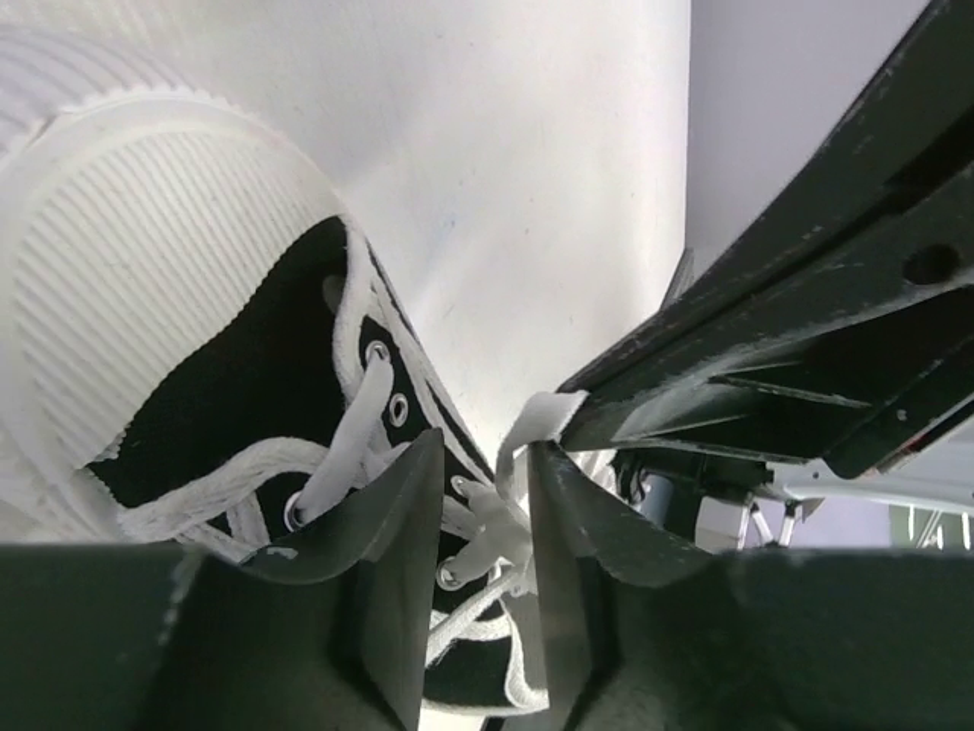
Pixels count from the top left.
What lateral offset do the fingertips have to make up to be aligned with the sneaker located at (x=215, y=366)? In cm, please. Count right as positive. -4.9
